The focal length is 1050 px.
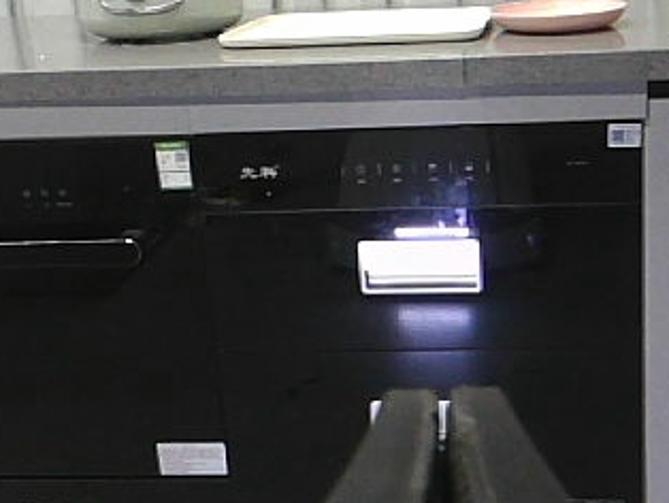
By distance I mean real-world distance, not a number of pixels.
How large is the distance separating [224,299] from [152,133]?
9.82 inches

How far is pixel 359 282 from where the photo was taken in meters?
1.446

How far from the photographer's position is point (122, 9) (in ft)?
5.316

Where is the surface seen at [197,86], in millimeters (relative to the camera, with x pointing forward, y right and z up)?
(1378, -176, 213)

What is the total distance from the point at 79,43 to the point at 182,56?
251 mm

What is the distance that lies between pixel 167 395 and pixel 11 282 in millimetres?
266

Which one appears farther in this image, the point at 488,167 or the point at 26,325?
the point at 26,325

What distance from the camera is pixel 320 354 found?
1495 mm

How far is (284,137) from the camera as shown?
139.1cm

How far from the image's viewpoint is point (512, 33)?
1.483 m

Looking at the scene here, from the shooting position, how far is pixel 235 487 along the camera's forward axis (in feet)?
5.230

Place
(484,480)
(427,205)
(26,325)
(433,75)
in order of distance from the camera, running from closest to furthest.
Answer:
(484,480) → (433,75) → (427,205) → (26,325)

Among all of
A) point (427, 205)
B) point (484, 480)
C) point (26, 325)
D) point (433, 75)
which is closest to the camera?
point (484, 480)

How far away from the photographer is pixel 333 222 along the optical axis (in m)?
1.422

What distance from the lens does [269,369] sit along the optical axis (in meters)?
1.516

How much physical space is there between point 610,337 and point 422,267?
26.6 centimetres

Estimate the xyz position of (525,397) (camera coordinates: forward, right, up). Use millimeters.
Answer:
(1420, 258, -199)

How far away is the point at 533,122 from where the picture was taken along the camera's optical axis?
1.288m

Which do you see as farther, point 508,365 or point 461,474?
point 508,365

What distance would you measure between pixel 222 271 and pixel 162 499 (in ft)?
1.256

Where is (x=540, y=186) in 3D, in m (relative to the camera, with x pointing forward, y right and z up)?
(1.320, 0.260, 0.082)

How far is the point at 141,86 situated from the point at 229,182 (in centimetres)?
16.6

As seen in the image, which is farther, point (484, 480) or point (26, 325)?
point (26, 325)
